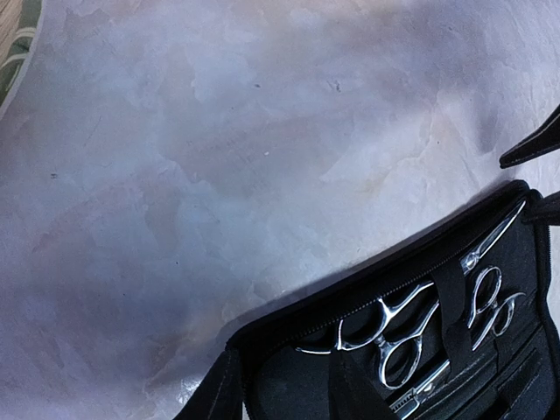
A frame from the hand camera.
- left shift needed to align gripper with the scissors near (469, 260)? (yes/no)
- No.
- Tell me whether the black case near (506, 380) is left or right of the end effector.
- From what I can see, right.
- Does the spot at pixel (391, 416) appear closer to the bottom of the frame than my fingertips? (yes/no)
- Yes.
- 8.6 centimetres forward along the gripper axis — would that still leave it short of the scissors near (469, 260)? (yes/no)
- No.
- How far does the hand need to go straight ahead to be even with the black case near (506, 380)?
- Something like 2.3 centimetres.
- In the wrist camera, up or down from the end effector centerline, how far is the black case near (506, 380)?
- It's 8.9 centimetres down.
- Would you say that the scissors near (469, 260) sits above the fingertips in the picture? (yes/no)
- Yes.
